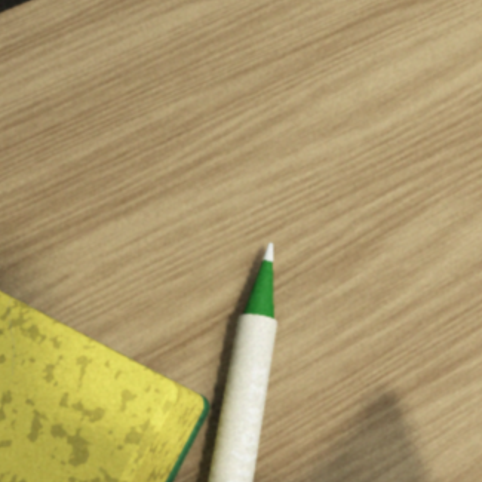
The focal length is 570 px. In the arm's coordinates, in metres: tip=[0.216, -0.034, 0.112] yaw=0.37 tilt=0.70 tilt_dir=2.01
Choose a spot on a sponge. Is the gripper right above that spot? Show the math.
Sponge: pixel (20, 396)
Spot straight below the gripper: (282, 440)
Gap right in the image ≈ -0.055 m
Gap up in the image ≈ 0.007 m
Image right, in the arm's axes = (cos(yaw), sin(yaw)) = (cos(0.37), sin(0.37)) = (0.932, 0.362)
Image up, in the arm's axes = (-sin(yaw), cos(yaw)) = (-0.362, 0.932)
Move = gap right × image right + gap up × image up = -0.055 × (0.932, 0.362) + 0.007 × (-0.362, 0.932) = (-0.054, -0.013) m
Target = tip + move = (0.216, -0.034) + (-0.054, -0.013) = (0.162, -0.047) m
Length of the move = √((-0.054)² + (-0.013)²) = 0.056 m
Lined up (within 0.02 m)? 0.056 ≥ 0.02, so no
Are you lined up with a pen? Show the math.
Pen: pixel (242, 413)
Spot straight below the gripper: (282, 440)
Gap right in the image ≈ -0.009 m
Gap up in the image ≈ 0.005 m
Image right, in the arm's axes = (cos(yaw), sin(yaw)) = (cos(0.37), sin(0.37)) = (0.932, 0.362)
Image up, in the arm's axes = (-sin(yaw), cos(yaw)) = (-0.362, 0.932)
Move = gap right × image right + gap up × image up = -0.009 × (0.932, 0.362) + 0.005 × (-0.362, 0.932) = (-0.010, 0.001) m
Target = tip + move = (0.216, -0.034) + (-0.010, 0.001) = (0.206, -0.033) m
Length of the move = √((-0.010)² + 0.001²) = 0.010 m
Lined up (within 0.02 m)? 0.010 < 0.02, so yes
